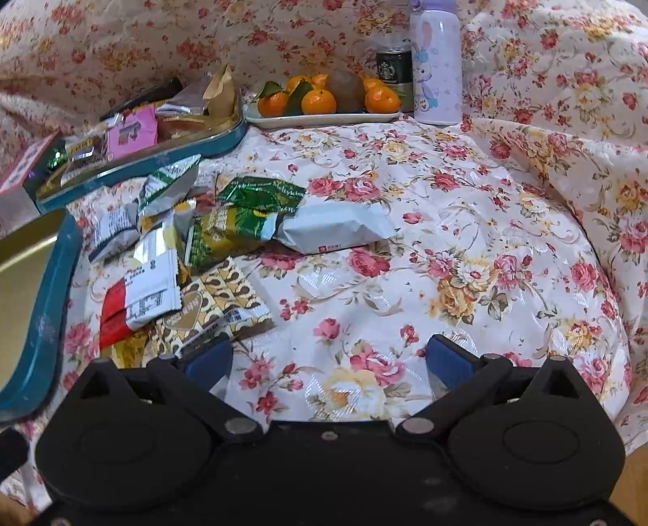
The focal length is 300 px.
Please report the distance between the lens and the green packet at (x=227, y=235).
0.182 meters
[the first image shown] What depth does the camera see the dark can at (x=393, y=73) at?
0.343 meters
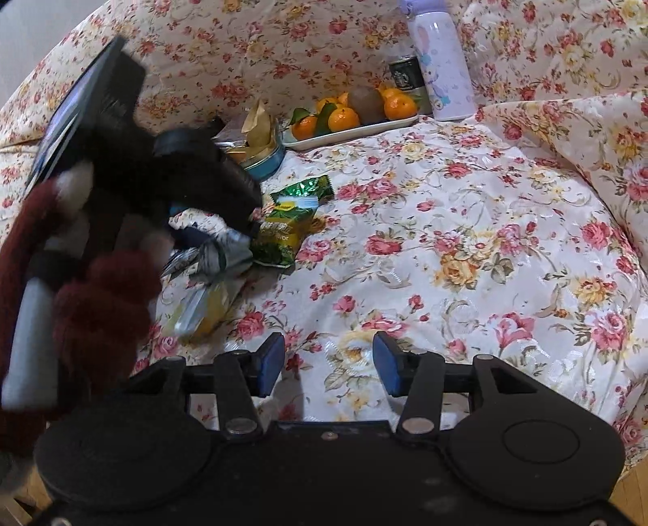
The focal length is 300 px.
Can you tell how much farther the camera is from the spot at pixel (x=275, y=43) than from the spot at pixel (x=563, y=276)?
0.206 meters
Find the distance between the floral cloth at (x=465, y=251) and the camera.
0.193 meters
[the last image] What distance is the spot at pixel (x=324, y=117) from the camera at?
0.368 meters
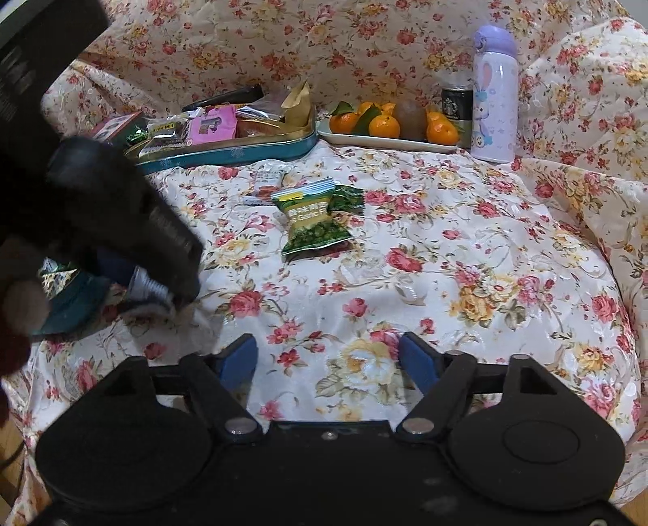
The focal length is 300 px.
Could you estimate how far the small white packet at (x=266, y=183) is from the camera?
0.276 meters
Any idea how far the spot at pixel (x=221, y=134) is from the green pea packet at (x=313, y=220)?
0.226 meters
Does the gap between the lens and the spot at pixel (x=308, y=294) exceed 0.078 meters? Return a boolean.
true
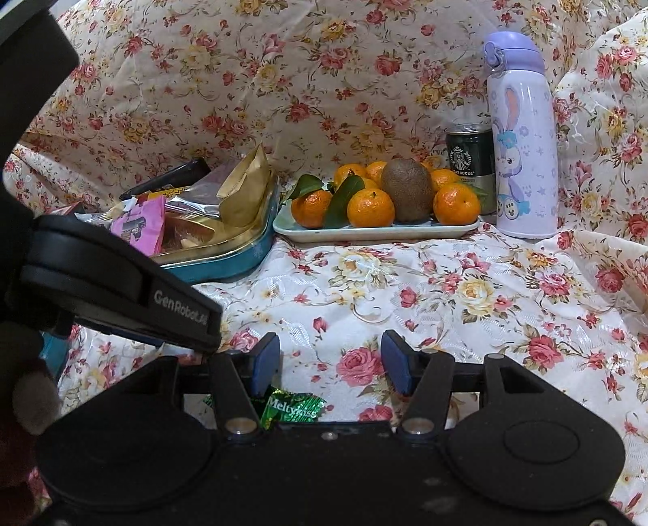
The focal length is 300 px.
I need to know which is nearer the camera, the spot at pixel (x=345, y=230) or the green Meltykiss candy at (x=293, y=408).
the green Meltykiss candy at (x=293, y=408)
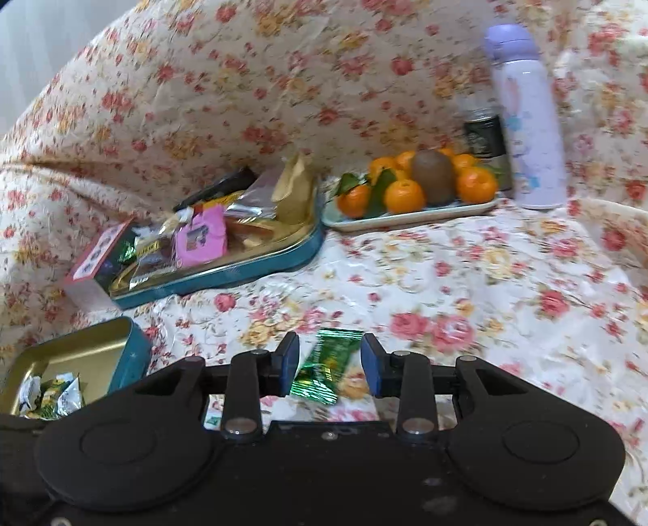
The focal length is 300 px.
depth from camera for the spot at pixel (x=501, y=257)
0.216 meters
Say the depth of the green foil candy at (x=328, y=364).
0.176 meters
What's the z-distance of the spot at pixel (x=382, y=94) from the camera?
0.320 meters
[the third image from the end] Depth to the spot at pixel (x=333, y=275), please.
0.202 meters
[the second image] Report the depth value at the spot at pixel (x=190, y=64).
0.357 meters
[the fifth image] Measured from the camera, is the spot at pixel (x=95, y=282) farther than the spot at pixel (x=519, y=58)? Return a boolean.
true
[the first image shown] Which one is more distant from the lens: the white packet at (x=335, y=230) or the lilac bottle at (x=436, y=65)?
the lilac bottle
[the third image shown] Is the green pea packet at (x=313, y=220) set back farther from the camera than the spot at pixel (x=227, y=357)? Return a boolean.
true
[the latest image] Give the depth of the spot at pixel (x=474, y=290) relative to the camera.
0.203 meters
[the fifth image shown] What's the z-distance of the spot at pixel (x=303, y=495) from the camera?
0.039 meters
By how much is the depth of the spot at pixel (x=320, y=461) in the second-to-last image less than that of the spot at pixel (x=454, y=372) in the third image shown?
0.032 meters
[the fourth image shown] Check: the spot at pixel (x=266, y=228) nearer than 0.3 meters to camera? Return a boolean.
true
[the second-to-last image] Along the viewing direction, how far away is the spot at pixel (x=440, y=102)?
0.283 meters
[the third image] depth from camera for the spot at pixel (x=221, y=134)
0.342 meters
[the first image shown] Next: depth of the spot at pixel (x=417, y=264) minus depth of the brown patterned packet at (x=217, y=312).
0.043 meters
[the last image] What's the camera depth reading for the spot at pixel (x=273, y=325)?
0.239 meters
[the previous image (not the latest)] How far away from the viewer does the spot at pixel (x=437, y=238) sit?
0.244 meters
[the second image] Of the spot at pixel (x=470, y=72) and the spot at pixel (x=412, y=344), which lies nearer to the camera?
the spot at pixel (x=412, y=344)
